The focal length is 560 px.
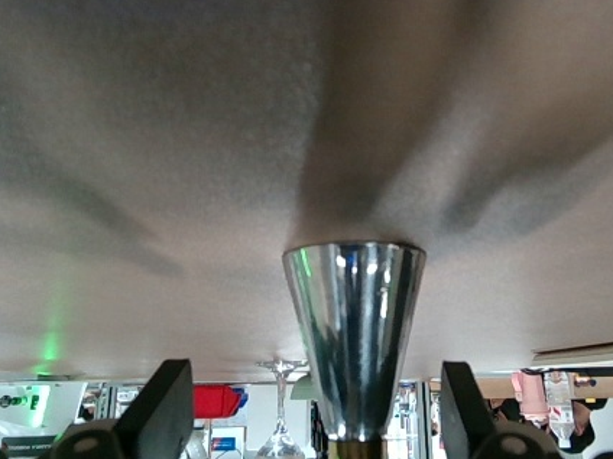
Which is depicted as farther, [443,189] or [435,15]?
[443,189]

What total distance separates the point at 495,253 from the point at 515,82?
0.317ft

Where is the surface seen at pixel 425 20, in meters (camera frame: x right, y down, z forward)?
(0.013, -0.023, 0.059)

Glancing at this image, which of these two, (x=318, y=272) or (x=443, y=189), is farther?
(x=318, y=272)

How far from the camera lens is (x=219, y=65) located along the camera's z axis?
0.068m

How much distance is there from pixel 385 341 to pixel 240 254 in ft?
0.155

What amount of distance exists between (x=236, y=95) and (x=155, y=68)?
11mm

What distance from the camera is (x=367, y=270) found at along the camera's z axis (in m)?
0.143

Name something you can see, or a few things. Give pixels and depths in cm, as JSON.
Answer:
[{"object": "steel jigger", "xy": [353, 339], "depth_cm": 14.4}]

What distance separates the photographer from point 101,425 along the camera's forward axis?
12.7cm

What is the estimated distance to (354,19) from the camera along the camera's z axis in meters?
0.060

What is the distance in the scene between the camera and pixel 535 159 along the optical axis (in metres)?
0.094

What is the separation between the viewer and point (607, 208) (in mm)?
119

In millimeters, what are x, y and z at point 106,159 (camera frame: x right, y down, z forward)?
(-33, -12, 96)

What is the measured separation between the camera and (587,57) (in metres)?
0.064

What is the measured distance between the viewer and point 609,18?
0.057m

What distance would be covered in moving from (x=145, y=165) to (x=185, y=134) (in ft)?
0.050

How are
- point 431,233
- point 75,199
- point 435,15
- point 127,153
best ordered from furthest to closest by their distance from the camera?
point 431,233 → point 75,199 → point 127,153 → point 435,15
